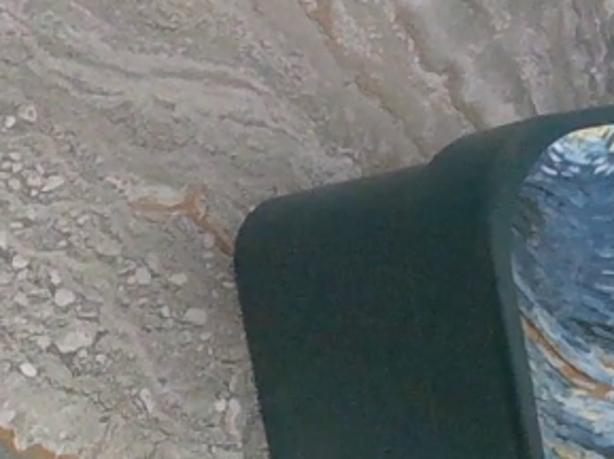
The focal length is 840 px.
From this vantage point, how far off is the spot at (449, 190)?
It's about 4 in away.
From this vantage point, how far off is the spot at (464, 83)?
It's about 7 in away.
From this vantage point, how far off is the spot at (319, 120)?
It's about 7 in away.
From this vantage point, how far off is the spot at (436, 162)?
It's about 4 in away.
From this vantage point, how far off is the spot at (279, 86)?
It's about 6 in away.
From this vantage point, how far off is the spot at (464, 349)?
It's about 4 in away.
